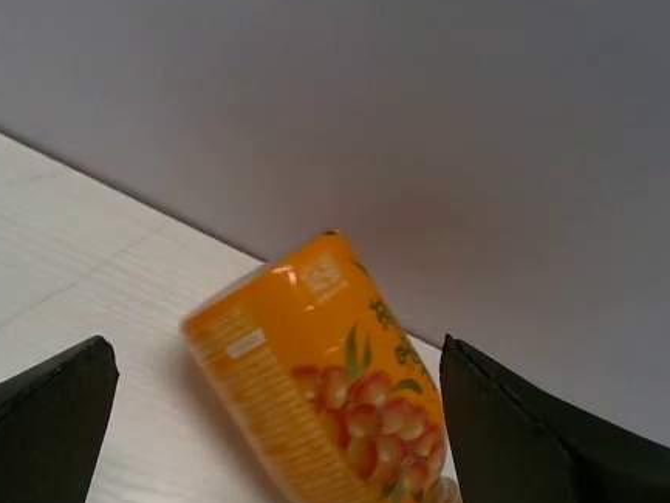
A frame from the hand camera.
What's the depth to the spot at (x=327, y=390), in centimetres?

approx. 16.9cm

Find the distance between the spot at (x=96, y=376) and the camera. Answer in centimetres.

approx. 13.4cm

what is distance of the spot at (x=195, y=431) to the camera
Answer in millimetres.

approx. 211mm

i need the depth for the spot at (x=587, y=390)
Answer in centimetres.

approx. 25.7cm

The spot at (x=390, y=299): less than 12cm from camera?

no

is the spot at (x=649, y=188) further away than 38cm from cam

no

